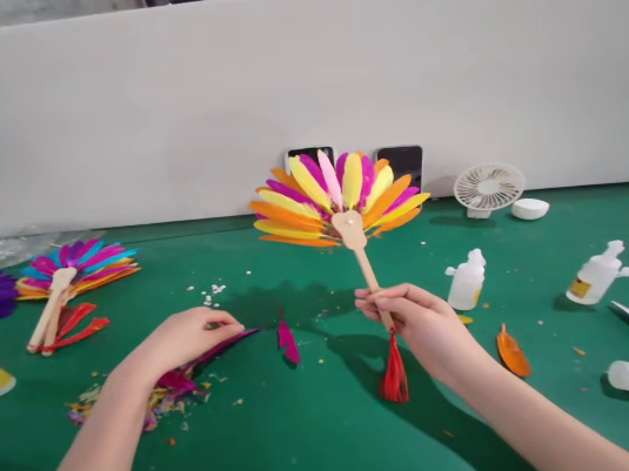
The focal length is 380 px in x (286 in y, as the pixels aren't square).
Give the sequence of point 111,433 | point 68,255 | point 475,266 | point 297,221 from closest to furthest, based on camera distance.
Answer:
point 111,433
point 297,221
point 475,266
point 68,255

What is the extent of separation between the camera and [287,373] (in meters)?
0.363

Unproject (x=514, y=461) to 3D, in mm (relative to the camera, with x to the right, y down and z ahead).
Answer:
(146, 221, 278)

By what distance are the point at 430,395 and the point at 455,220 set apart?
0.419 m

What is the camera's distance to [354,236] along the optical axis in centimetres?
36.8

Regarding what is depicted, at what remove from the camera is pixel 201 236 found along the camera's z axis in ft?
2.136

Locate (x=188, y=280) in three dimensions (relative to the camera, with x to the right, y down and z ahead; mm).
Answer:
(-185, 87, 535)

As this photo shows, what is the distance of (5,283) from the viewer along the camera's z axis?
55.0 cm

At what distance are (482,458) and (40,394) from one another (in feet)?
1.366

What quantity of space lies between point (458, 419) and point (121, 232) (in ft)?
2.125

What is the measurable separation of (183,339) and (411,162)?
0.504 m

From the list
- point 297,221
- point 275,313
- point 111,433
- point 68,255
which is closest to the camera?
point 111,433

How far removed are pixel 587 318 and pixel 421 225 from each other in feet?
0.977

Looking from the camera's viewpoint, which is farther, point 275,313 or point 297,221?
point 275,313

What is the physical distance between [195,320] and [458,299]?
288 mm

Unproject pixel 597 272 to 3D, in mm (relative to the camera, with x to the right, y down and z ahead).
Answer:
(290, 53, 416)

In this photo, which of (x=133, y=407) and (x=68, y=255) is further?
(x=68, y=255)

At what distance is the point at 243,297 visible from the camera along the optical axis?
1.591 feet

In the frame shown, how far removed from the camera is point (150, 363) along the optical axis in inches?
11.53

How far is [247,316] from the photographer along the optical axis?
1.468ft

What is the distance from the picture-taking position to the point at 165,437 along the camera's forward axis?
302mm

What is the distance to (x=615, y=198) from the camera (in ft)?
2.269
